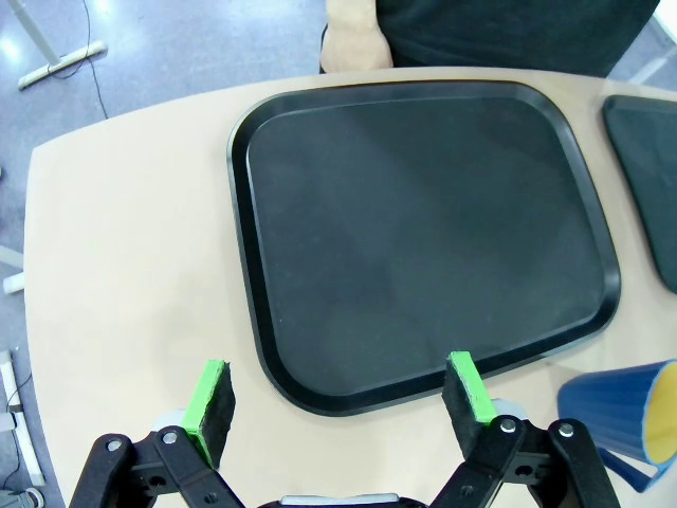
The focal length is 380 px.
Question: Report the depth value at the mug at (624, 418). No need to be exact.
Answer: I'd estimate 0.20 m.

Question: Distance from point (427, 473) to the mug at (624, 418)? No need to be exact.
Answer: About 0.16 m.

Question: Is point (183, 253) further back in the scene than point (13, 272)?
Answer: No

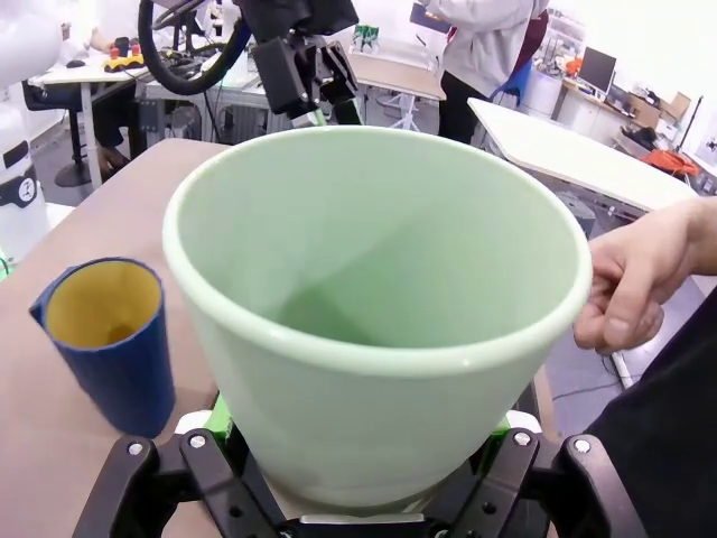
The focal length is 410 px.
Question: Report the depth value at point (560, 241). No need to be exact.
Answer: I'd estimate 0.08 m.

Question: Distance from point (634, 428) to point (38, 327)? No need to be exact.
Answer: About 0.56 m.

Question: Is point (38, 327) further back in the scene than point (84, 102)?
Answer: No

